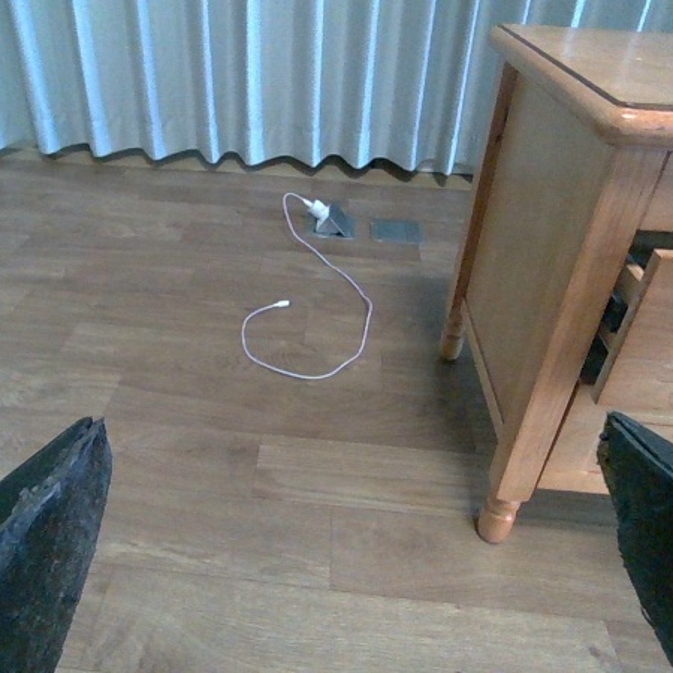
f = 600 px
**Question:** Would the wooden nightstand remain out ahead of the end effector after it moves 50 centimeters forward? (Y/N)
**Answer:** N.

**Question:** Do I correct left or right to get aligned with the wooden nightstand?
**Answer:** Right.

